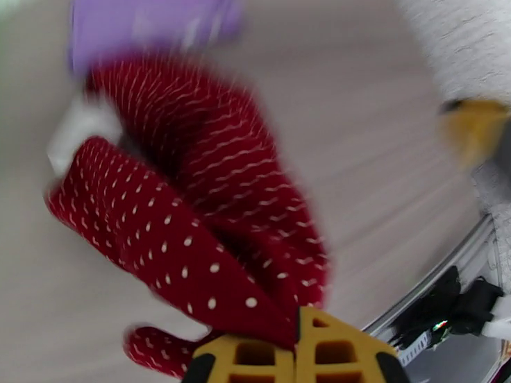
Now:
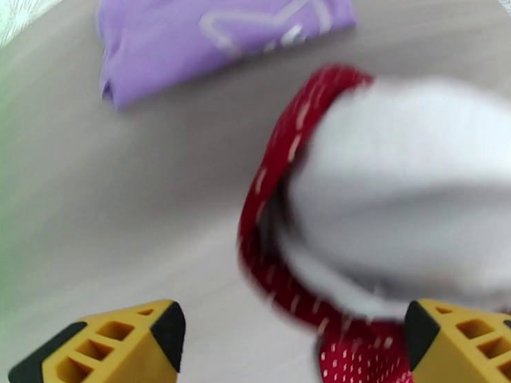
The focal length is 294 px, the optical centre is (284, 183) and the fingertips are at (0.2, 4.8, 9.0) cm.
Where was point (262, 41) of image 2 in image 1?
[168, 39]
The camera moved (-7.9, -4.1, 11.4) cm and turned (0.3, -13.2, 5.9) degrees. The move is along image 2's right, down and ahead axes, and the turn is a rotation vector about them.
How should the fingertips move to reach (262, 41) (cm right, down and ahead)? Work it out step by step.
In image 1: (168, 39)
Lens distortion: too large to triangulate
Depth ≈ 22.4 cm
Right of the camera ≈ -1.8 cm
Down from the camera ≈ -11.9 cm
From the fingertips = (right, down, depth) - fingertips = (-1.8, -11.9, 22.4) - (0.2, 4.8, 9.0) = (-2.0, -16.7, 13.4) cm
Would closing now pinch that exact spot? no
